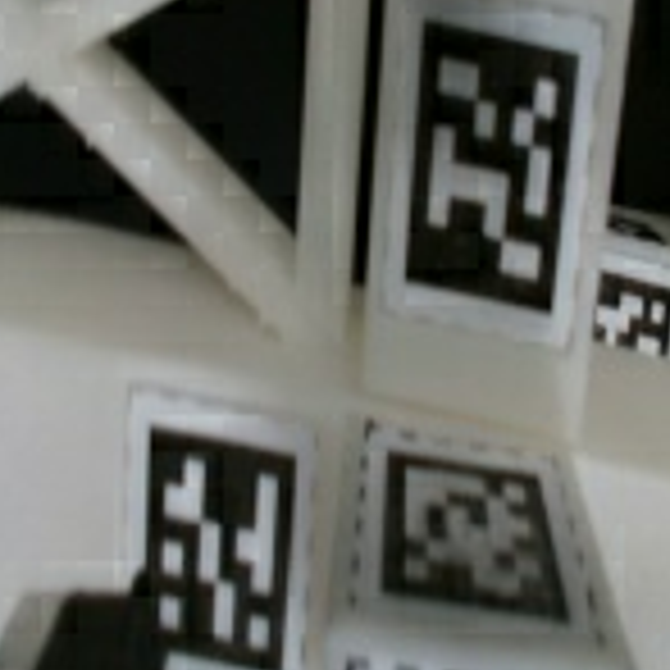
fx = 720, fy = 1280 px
What's the distance from my viewpoint to the spot at (x=540, y=84)? In cm, please. Answer in JSON.
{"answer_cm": 9.0}
Please tell me the depth of the spot at (x=526, y=371) as seen from the camera. In cm, please. Answer in JSON.
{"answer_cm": 9.7}
Can you tell how much farther the camera is from the spot at (x=75, y=139) than from the spot at (x=535, y=129)? In cm, please. Answer in JSON.
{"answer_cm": 10.8}
Which is nearer in depth, the spot at (x=608, y=11) or the spot at (x=15, y=585)? Answer in JSON.
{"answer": "spot at (x=608, y=11)"}
Where along the depth axis is the spot at (x=667, y=120), counting from the camera? In cm, please. Answer in JSON.
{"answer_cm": 18.3}
